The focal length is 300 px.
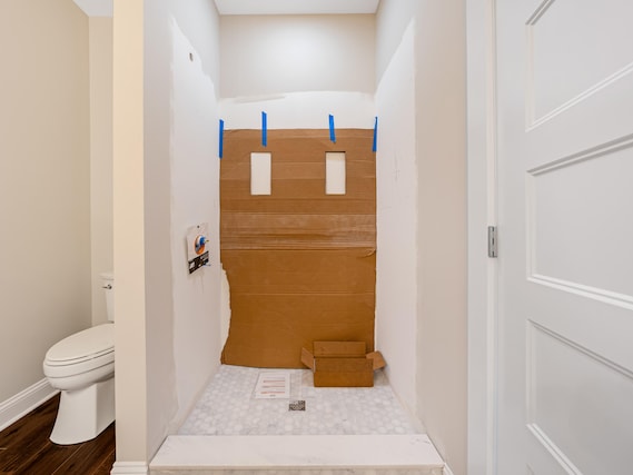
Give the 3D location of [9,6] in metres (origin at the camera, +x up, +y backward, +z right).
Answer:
(1.36, -1.66, -1.80)

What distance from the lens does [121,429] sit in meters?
1.18

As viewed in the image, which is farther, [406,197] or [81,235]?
[81,235]

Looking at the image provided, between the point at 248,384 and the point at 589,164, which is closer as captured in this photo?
the point at 589,164

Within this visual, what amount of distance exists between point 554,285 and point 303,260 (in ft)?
5.55

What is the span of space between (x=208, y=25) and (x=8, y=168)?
1.54 metres

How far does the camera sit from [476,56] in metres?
0.99

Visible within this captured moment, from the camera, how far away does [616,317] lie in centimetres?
58

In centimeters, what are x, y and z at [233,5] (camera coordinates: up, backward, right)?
(169, -214, -61)

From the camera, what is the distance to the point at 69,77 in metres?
2.07

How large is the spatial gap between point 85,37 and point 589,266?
3.25 m

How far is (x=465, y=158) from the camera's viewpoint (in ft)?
3.54

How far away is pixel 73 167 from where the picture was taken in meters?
2.10

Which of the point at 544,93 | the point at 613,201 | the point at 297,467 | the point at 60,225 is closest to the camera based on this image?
the point at 613,201

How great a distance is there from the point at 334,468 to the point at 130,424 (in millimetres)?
861

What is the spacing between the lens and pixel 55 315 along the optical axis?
195 cm

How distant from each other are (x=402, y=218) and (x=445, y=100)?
69 cm

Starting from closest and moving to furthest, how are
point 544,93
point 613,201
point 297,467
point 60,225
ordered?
1. point 613,201
2. point 544,93
3. point 297,467
4. point 60,225

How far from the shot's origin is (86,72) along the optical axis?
2207 millimetres

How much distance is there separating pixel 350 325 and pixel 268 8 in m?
2.45

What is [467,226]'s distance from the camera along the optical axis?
3.48 ft

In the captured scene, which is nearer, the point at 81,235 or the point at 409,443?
the point at 409,443

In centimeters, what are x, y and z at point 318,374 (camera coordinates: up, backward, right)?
(-91, -198, 1)
